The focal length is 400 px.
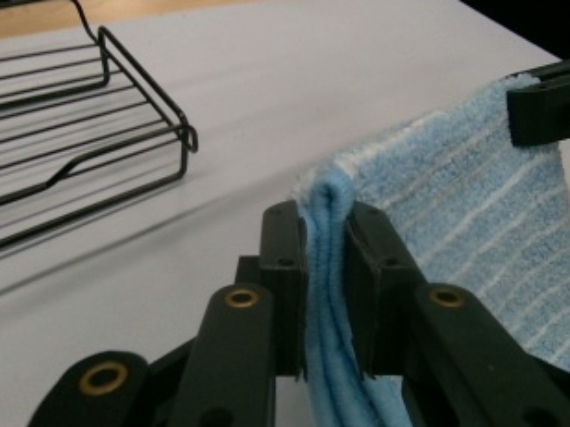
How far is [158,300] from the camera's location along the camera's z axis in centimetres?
19.3

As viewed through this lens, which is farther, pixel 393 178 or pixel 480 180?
pixel 480 180

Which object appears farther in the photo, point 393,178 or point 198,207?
point 198,207

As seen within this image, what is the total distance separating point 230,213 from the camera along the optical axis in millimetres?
236

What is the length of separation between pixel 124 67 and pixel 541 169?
0.870 ft

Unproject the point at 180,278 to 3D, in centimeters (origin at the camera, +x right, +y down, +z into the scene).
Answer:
(-5.3, 3.3, 20.3)

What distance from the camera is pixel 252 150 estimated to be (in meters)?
0.28

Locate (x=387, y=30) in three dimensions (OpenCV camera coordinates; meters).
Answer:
(0.113, -0.202, 0.442)

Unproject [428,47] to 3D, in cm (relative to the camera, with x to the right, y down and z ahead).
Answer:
(15.5, -18.0, 43.4)

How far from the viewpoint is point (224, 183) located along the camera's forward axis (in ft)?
0.82

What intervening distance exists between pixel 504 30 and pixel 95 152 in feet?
1.70

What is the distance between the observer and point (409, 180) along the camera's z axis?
12.7cm

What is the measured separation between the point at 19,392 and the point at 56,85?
20.9cm

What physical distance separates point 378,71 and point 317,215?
12.62 inches

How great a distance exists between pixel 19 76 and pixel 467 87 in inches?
15.04

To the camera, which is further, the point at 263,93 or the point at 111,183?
the point at 263,93

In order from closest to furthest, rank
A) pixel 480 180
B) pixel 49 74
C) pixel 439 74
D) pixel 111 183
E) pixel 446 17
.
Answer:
pixel 480 180
pixel 111 183
pixel 49 74
pixel 439 74
pixel 446 17

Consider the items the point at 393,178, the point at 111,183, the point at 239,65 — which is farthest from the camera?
the point at 239,65

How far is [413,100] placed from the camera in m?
0.36

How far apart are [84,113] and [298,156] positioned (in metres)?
0.15

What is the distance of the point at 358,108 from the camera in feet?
1.09

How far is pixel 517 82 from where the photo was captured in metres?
0.16

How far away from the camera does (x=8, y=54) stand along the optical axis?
29.1cm
